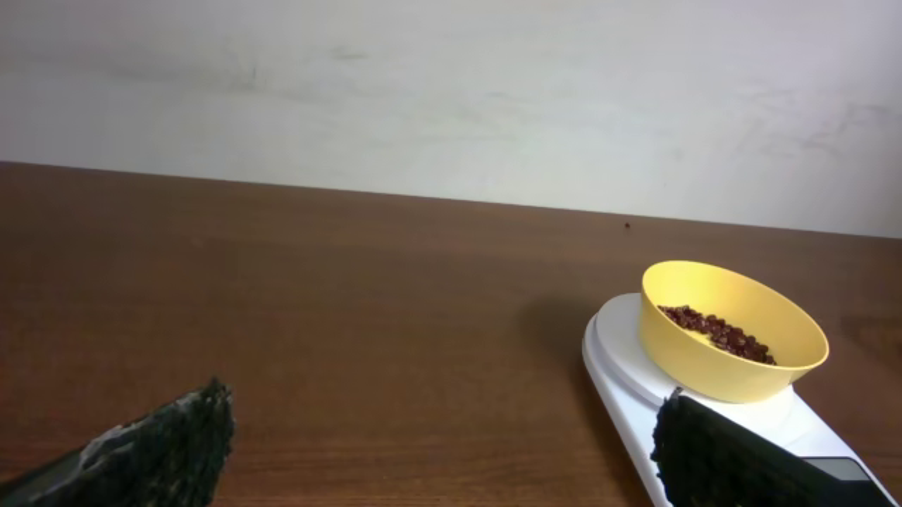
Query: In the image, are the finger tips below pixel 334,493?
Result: No
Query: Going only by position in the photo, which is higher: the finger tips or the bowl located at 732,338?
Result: The bowl located at 732,338
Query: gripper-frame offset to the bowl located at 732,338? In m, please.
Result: 0.22 m to the right; 0.14 m down; 0.21 m forward
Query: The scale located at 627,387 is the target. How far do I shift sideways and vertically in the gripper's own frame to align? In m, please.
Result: 0.12 m to the right; 0.15 m down
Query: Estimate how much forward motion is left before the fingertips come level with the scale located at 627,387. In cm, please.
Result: About 17 cm
